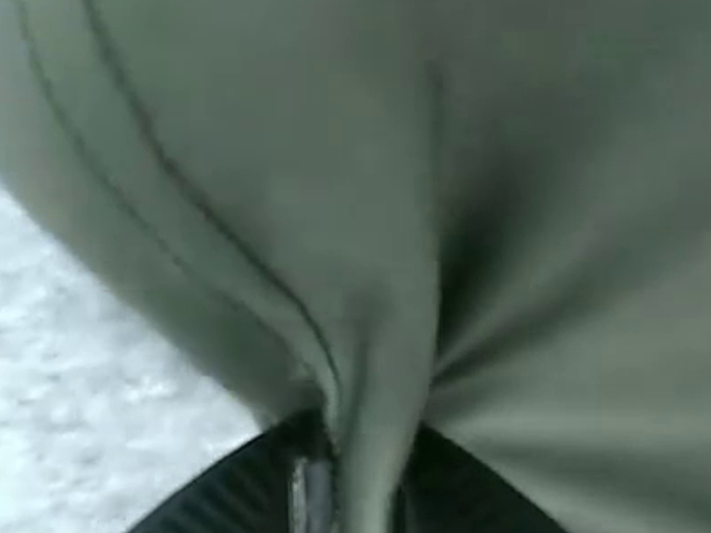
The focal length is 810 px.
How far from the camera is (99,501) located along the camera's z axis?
0.13 m

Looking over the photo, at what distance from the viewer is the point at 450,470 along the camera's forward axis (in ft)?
0.36

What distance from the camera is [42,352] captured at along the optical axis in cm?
11.2

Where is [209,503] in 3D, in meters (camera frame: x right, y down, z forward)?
(-0.019, 0.030, 0.104)

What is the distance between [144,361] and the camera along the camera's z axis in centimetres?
11.3

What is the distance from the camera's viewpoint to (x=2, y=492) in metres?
0.12

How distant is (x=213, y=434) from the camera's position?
0.12 m

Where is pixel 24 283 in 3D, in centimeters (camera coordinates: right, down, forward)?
(-4.3, 0.2, 10.7)

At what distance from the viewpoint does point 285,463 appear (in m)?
0.11

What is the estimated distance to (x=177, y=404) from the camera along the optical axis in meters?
0.12

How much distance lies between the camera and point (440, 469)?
0.366 ft

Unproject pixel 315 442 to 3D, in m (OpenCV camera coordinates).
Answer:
(-0.006, 0.026, 0.119)
